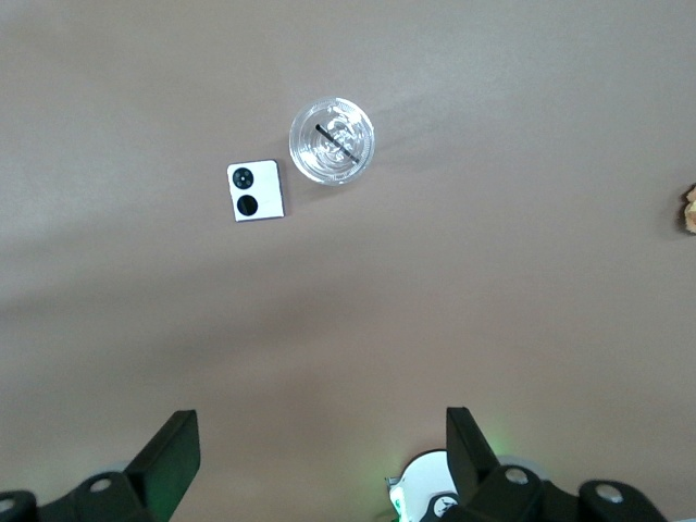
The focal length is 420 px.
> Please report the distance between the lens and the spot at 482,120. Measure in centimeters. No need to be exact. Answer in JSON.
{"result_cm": 60}
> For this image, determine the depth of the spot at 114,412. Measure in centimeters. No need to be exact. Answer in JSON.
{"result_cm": 75}
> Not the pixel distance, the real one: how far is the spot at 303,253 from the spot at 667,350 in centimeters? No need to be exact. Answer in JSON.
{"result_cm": 60}
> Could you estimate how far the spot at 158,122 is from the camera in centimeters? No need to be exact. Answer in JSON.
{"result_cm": 62}
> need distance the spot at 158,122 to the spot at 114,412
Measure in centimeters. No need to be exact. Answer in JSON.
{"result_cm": 51}
